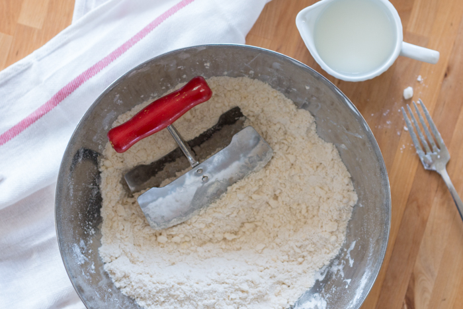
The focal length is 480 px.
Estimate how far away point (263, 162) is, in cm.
43.7
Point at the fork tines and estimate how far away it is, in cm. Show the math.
Position in the image: (425, 129)
Endpoints: (407, 104), (434, 152)
Span in the image = sqrt((434 - 407)^2 + (152 - 104)^2) = 55 px
Actual span: about 4.9 cm
Distance from the camera = focal length * actual span / span in the image = 480 * 4.9 / 55 = 42.8 cm
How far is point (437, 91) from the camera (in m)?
0.43
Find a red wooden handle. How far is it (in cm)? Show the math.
Position in the image: (159, 114)
Endpoints: (112, 143), (207, 84)
Span in the image = sqrt((207 - 112)^2 + (143 - 84)^2) = 112 px
Actual span: about 9.0 cm
Distance from the camera = focal length * actual span / span in the image = 480 * 9.0 / 112 = 38.6 cm
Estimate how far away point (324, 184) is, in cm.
43.2
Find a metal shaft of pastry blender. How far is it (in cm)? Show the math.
Position in the image: (183, 145)
Endpoints: (169, 125), (196, 165)
Span in the image = sqrt((196 - 169)^2 + (165 - 125)^2) = 48 px
Actual span: about 4.2 cm
Distance from the camera = focal length * actual span / span in the image = 480 * 4.2 / 48 = 42.0 cm
